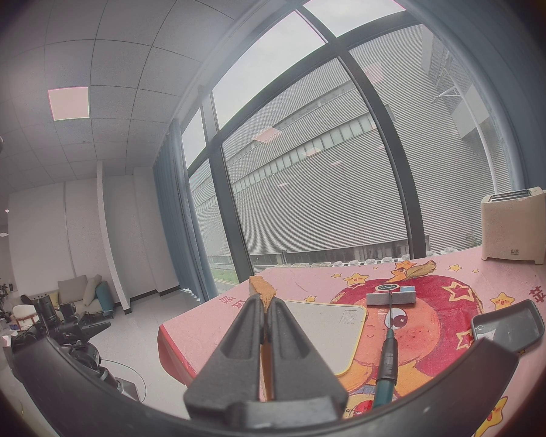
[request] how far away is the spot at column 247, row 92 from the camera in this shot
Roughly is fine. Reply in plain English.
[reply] The distance from the camera to the spot at column 247, row 92 is 50 inches.
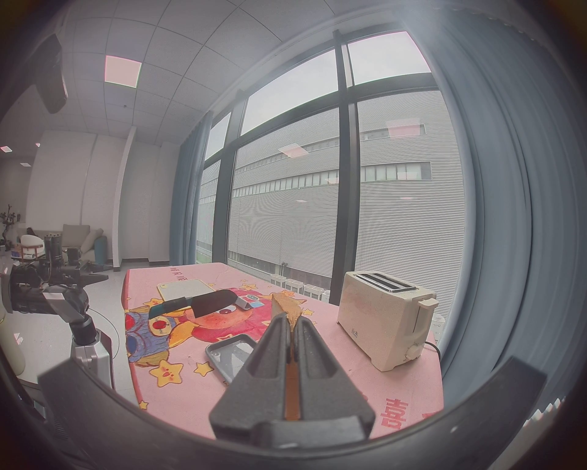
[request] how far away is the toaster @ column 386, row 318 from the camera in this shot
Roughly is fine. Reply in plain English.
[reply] The distance from the camera to the toaster @ column 386, row 318 is 10 inches.
